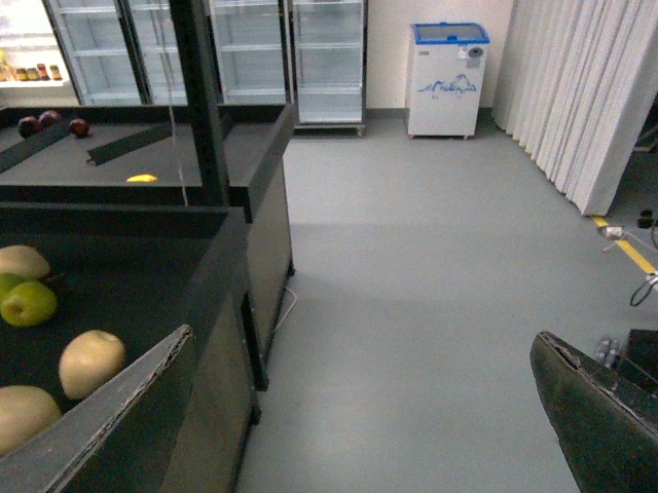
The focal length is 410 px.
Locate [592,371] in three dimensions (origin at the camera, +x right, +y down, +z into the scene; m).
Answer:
(0.052, 0.024, 0.081)

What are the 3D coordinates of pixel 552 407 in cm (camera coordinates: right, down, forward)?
(4.9, 3.5, 9.0)

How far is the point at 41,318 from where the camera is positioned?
2.170ft

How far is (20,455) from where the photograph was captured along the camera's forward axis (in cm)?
6.1

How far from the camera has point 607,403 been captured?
0.075 meters

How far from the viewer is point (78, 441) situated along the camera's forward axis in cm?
6.3

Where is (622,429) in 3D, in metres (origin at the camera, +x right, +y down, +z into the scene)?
(0.052, 0.032, 0.072)

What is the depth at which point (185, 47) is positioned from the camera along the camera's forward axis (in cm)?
74.3

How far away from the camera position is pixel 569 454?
86 mm

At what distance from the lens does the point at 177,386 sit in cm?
8.8

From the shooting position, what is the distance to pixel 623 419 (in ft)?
0.234

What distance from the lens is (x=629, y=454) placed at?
0.232 ft
